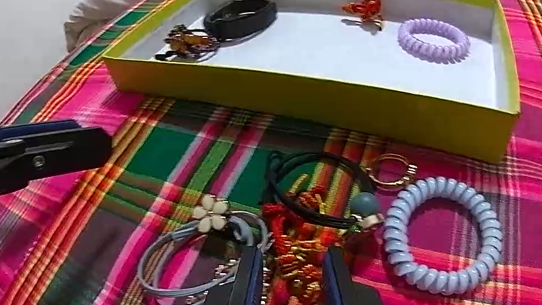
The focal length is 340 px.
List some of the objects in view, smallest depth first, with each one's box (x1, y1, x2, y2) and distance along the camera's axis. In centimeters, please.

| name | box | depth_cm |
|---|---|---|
| black hair tie | [265, 151, 382, 230] | 13.8 |
| purple spiral hair tie | [399, 18, 470, 63] | 20.6 |
| brown hair clip | [155, 24, 219, 61] | 24.4 |

